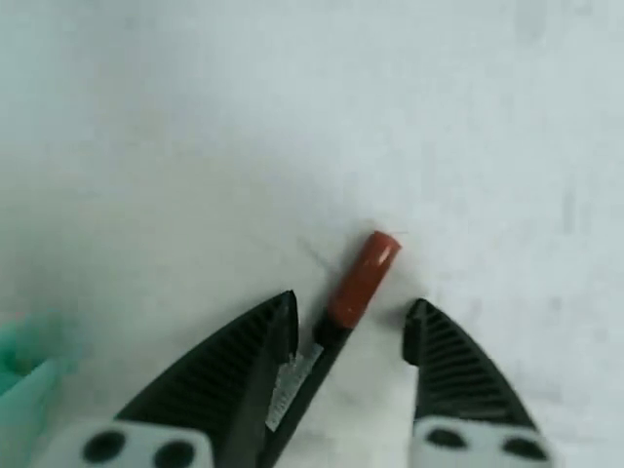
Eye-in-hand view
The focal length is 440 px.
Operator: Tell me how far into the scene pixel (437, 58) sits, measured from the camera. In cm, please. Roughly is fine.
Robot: I'd say 12 centimetres.
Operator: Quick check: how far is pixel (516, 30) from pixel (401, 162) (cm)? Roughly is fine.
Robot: Looks like 5 centimetres.
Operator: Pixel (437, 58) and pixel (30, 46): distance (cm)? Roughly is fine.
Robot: About 11 centimetres.
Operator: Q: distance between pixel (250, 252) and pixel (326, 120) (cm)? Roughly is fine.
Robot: That's roughly 4 centimetres.
